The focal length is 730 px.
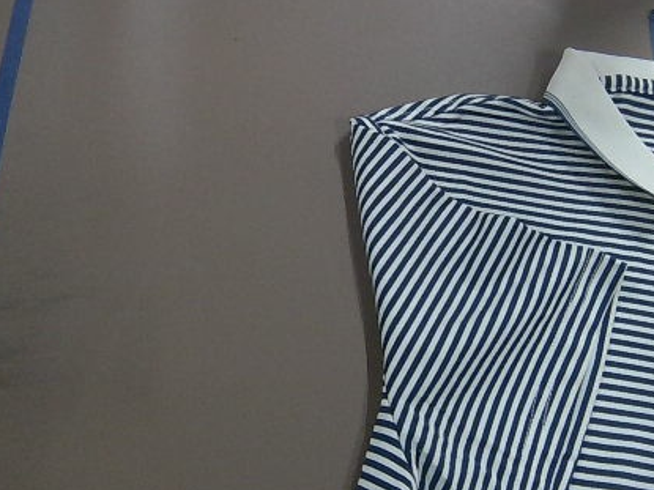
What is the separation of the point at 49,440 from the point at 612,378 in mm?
275

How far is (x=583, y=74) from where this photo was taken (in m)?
0.44

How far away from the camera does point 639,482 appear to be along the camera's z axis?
354 mm

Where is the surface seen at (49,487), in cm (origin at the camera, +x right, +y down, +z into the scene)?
(-12.0, 10.5, 31.7)

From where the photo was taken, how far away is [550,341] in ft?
1.25

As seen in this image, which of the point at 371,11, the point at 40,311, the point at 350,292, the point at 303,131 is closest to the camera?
the point at 40,311

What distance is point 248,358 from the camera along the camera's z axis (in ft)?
1.16

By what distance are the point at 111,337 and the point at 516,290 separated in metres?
0.21

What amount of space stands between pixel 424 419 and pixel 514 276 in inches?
3.81

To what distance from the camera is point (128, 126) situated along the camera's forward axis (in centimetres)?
39.7

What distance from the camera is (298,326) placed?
0.37m

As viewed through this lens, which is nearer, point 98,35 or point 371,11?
point 98,35

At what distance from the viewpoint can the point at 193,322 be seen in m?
0.36

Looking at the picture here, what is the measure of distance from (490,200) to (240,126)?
0.15m

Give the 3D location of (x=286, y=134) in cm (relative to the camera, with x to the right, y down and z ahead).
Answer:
(-2.3, -6.2, 41.1)

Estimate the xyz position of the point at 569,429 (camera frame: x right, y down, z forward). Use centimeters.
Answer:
(12.0, 9.1, 35.9)

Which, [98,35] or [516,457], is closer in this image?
[516,457]

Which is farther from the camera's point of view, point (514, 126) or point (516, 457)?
point (514, 126)

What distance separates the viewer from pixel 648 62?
0.47m

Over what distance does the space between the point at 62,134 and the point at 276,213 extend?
12.0cm

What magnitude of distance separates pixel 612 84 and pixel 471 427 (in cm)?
23.8

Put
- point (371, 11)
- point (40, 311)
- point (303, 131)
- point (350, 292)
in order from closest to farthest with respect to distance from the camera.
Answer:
1. point (40, 311)
2. point (350, 292)
3. point (303, 131)
4. point (371, 11)

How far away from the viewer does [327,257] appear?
0.38m
